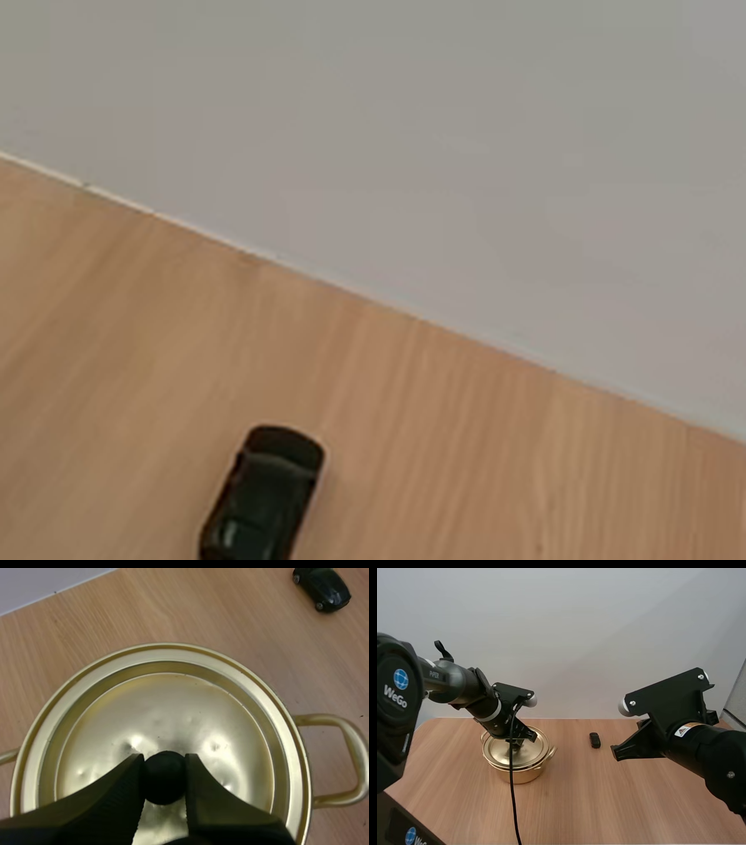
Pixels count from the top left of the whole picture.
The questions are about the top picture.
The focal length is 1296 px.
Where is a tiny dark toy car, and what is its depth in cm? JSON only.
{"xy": [265, 511], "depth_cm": 40.2}
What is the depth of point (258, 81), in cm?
47.4
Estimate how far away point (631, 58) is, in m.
0.439
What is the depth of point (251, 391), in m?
0.465
